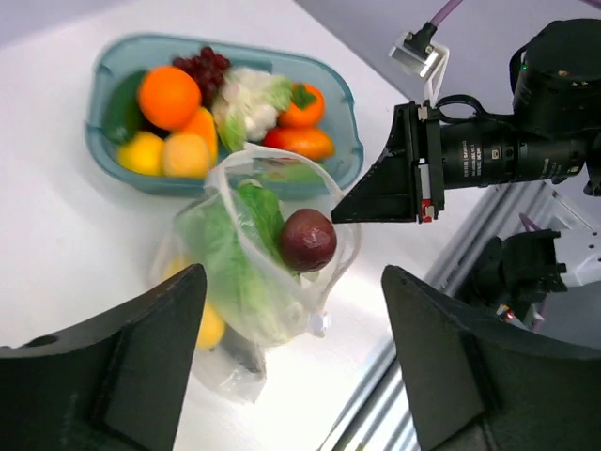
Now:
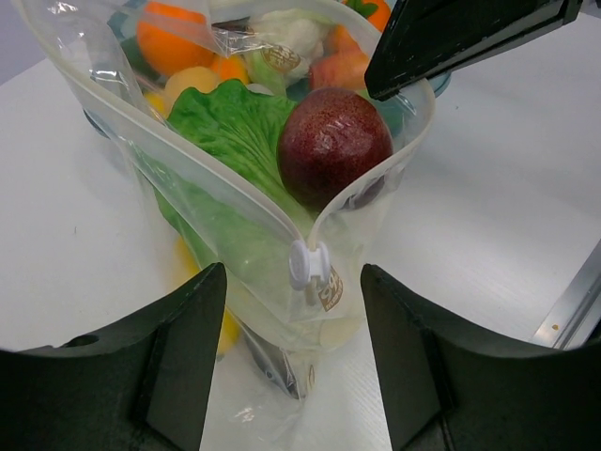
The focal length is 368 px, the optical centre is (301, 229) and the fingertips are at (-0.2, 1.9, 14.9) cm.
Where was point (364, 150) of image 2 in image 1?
[326, 242]
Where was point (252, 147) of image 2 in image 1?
[260, 229]
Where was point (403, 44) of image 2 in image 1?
[354, 208]
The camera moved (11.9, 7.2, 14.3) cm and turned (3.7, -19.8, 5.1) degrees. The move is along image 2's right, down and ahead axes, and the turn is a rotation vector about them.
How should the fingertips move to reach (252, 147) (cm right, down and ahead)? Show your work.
Match in image 1: (260, 229)
Lens distortion: small
Corrected for the turn = (260, 229) rotated by (-3.7, 19.8, -5.1) degrees = (390, 251)
Parallax in x = 390 − 252 = 138 px
Pixels from centre = 390 − 301 = 89 px
Depth = (focal length × move right − pixels from centre × move ahead) ÷ parallax = (368 × 11.9 − 89 × 14.3) ÷ 138 = (4379.2 − 1272.7) ÷ 138 = 3106.5 ÷ 138 = 22.5 cm
Right of the camera = (x − centre x) × depth ÷ focal length = (252 − 301) × 22.5 ÷ 368 = -3.0 cm
Down from the camera = (y − centre y) × depth ÷ focal length = (147 − 229) × 22.5 ÷ 368 = -5.0 cm
Offset = (right, down, depth) − fingertips = (-3.0, -5.0, 22.5) − (-0.2, 1.9, 14.9) = (-2.8, -6.9, 7.6) cm
Would the fingertips close on that exact spot? no
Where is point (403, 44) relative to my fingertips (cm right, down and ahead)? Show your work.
Match in image 1: (354, 208)
Lens distortion: small
Corrected for the turn = (354, 208) rotated by (-3.7, 19.8, -5.1) degrees = (495, 220)
Parallax in y = 220 − 44 = 176 px
Pixels from centre = 220 − 229 = -9 px
Depth = (focal length × move down − pixels from centre × move ahead) ÷ parallax = (368 × 7.2 − (-9) × 14.3) ÷ 176 = (2649.6 − (-128.7)) ÷ 176 = 2778.3 ÷ 176 = 15.8 cm
Right of the camera = (x − centre x) × depth ÷ focal length = (403 − 301) × 15.8 ÷ 368 = 4.4 cm
Down from the camera = (y − centre y) × depth ÷ focal length = (44 − 229) × 15.8 ÷ 368 = -7.9 cm
Offset = (right, down, depth) − fingertips = (4.4, -7.9, 15.8) − (-0.2, 1.9, 14.9) = (4.6, -9.8, 0.9) cm
Would the fingertips close on that exact spot? no
